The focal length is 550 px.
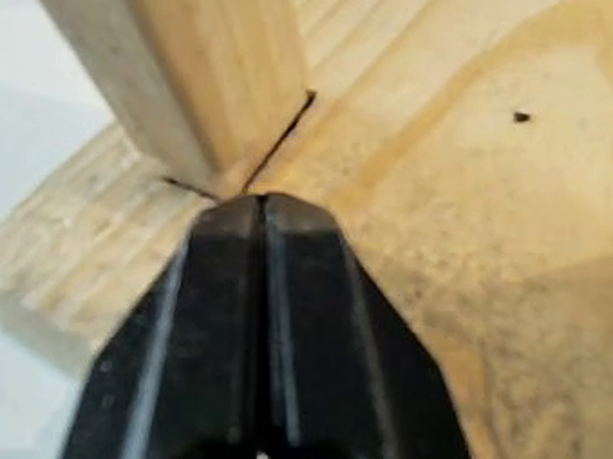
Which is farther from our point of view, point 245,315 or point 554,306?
point 554,306

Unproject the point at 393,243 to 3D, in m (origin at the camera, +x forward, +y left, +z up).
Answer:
(0.100, -0.015, -0.002)

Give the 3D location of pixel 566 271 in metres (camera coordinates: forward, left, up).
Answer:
(0.101, -0.045, -0.007)

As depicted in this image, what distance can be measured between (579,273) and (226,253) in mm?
65

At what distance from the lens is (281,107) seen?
10.8 centimetres

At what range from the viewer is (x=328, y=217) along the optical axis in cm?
7.9

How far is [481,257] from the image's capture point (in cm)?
10.1

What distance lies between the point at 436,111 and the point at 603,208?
36 millimetres

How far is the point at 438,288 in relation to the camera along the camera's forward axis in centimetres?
9.6

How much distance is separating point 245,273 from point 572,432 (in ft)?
0.176

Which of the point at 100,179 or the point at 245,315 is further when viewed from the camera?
the point at 100,179

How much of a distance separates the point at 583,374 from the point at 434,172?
0.139 ft

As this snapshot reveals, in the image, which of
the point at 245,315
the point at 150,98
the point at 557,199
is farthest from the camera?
the point at 557,199

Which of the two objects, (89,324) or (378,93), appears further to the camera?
(378,93)

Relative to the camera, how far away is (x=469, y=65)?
0.427 feet

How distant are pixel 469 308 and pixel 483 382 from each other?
0.012 meters

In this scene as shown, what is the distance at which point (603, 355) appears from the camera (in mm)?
93

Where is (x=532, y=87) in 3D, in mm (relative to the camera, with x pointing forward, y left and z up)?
(127, -50, 32)

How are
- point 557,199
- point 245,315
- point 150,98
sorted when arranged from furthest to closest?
point 557,199 → point 150,98 → point 245,315

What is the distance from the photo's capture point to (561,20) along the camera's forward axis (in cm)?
14.2

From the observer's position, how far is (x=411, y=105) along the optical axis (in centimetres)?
12.1

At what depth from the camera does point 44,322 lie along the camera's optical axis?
0.298 ft
